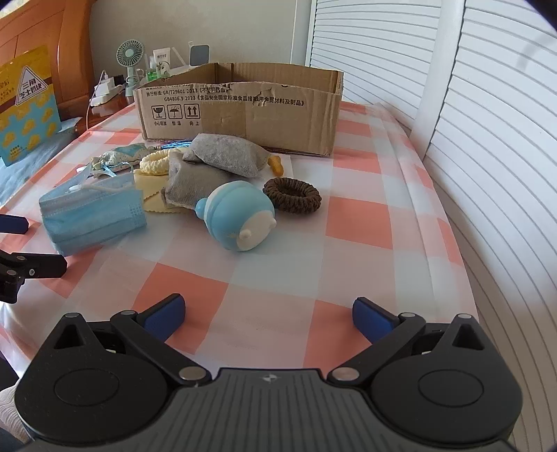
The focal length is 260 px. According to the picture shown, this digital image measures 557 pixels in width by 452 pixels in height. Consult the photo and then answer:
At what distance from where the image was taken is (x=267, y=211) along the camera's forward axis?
0.546ft

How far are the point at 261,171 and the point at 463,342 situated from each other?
0.728 ft

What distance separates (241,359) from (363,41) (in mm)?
731

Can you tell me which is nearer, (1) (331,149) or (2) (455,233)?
(1) (331,149)

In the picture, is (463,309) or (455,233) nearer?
(463,309)

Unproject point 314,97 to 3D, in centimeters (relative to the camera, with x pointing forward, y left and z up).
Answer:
(22.8, -4.5, 14.1)

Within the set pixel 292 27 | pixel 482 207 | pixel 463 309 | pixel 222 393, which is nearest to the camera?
pixel 222 393

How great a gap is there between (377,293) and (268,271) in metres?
0.074

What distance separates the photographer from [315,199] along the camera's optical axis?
206 millimetres

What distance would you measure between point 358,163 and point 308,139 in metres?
0.063

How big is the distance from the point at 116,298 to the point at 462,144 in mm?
434

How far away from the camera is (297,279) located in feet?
0.546

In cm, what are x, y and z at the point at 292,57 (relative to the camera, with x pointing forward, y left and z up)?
(88.4, -9.4, 75.0)

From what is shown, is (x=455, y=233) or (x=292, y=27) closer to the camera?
(x=455, y=233)

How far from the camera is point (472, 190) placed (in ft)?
0.901

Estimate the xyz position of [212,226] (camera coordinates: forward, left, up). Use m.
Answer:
(0.164, 0.036, 0.008)

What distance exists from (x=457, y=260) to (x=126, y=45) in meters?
1.013

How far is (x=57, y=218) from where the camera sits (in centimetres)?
14.0

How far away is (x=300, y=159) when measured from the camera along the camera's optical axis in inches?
10.83

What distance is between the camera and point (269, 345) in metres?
0.134

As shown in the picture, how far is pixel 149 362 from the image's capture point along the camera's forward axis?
2.37 inches

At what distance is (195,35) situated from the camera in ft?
2.477

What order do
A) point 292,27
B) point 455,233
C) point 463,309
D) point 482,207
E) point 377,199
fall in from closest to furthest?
point 463,309 → point 377,199 → point 482,207 → point 455,233 → point 292,27
